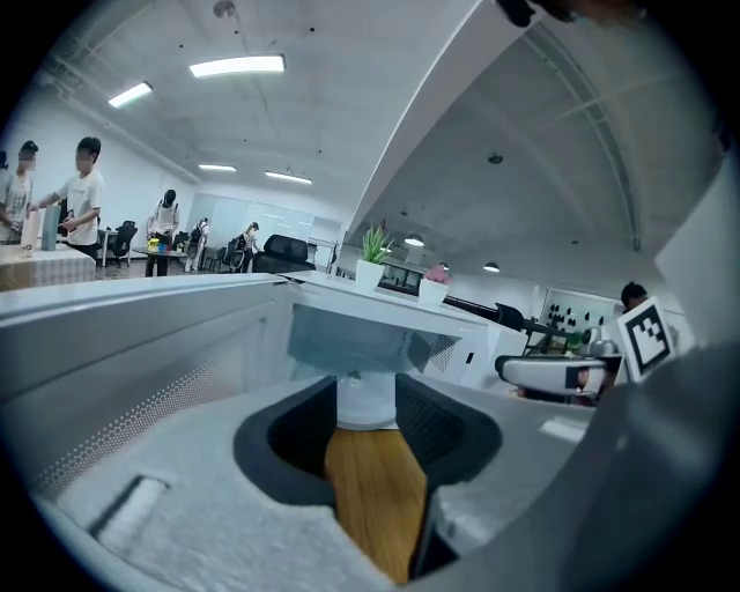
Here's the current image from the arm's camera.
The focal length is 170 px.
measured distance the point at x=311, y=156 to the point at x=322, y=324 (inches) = 154.8
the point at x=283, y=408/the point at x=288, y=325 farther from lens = point at x=288, y=325
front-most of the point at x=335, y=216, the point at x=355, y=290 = point at x=355, y=290
